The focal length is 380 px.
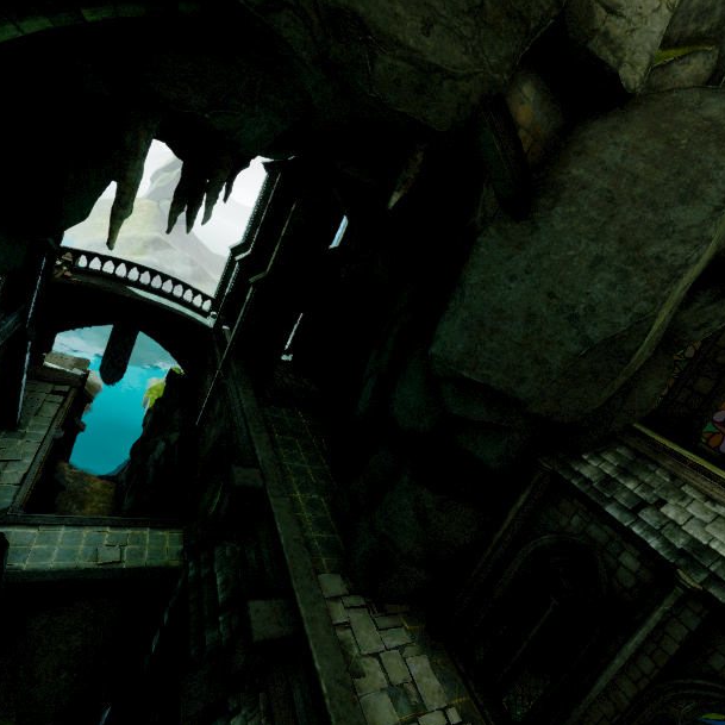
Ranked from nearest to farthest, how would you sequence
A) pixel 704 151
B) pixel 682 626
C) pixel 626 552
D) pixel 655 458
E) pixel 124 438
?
pixel 704 151 → pixel 682 626 → pixel 626 552 → pixel 655 458 → pixel 124 438

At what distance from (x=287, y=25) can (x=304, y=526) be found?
39.5 feet

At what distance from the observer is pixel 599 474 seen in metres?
8.68

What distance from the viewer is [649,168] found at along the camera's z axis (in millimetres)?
6314

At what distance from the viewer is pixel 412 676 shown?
9.13 metres

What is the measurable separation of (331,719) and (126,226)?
94.7 meters

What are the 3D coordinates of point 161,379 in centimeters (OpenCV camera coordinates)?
(-2220, 180, 4264)

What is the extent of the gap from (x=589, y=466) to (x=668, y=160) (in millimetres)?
6412

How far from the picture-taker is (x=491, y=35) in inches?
215

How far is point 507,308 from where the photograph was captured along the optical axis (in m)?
7.82

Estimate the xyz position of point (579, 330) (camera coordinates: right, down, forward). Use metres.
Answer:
(4.11, -0.61, 7.12)

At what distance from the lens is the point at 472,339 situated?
824 cm

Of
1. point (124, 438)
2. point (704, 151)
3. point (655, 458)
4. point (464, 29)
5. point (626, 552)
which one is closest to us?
point (464, 29)

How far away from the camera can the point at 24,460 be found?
18.4 m

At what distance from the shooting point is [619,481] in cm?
840

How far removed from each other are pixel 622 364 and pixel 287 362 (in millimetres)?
20702

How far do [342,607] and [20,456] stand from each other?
1782cm

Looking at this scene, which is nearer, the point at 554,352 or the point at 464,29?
the point at 464,29

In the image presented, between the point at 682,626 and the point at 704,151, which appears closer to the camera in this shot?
the point at 704,151

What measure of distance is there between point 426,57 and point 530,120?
240 centimetres

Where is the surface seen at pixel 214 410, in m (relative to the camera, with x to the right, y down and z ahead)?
(-7.58, 2.44, 19.84)

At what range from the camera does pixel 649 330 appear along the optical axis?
21.8ft

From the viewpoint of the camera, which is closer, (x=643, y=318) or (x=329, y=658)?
(x=643, y=318)
